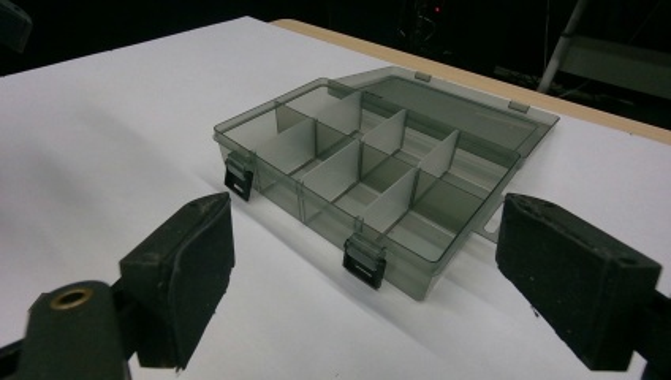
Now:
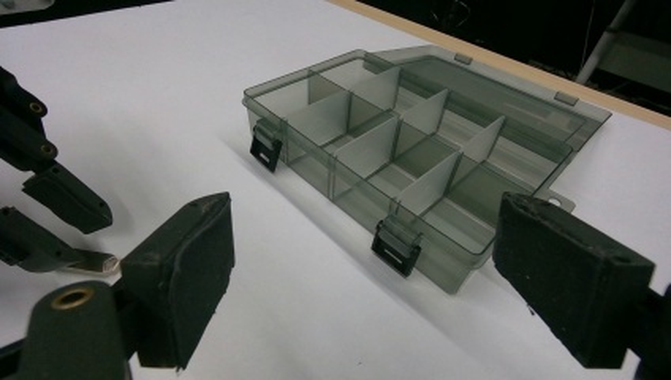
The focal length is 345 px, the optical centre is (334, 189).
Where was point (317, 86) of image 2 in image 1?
[284, 116]
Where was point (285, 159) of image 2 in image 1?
[258, 187]
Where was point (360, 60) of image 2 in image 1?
[324, 88]
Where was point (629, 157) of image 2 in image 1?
[578, 156]
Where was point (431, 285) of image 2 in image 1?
[400, 294]
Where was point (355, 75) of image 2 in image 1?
[319, 102]
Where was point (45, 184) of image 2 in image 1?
moved
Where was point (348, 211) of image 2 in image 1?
[320, 232]
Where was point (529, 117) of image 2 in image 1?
[486, 127]
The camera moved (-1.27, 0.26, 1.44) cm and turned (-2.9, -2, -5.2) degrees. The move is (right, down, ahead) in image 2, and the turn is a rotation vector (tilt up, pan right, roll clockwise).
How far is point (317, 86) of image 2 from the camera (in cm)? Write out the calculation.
In image 1: (284, 116)
Lens distortion: small
Without the rotation = (284, 116) rotated by (2.9, 2, 5.2) degrees = (303, 94)
Shift in x = 303 - 317 = -14 px
Pixels from centre = 303 - 334 = -31 px
Depth = (focal length · move right - pixels from centre · move ahead) / shift = (345 · (-1.27) - (-31) · 1.44) / (-14) = (-438.15 - (-44.64)) / (-14) = -393.51 / (-14) = 28.1 cm
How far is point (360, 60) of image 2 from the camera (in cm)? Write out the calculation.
In image 1: (324, 88)
Lens distortion: small
Without the rotation = (324, 88) rotated by (2.9, 2, 5.2) degrees = (346, 69)
Shift in x = 346 - 360 = -14 px
Pixels from centre = 346 - 334 = 12 px
Depth = (focal length · move right - pixels from centre · move ahead) / shift = (345 · (-1.27) - 12 · 1.44) / (-14) = (-438.15 - 17.28) / (-14) = -455.43 / (-14) = 32.5 cm
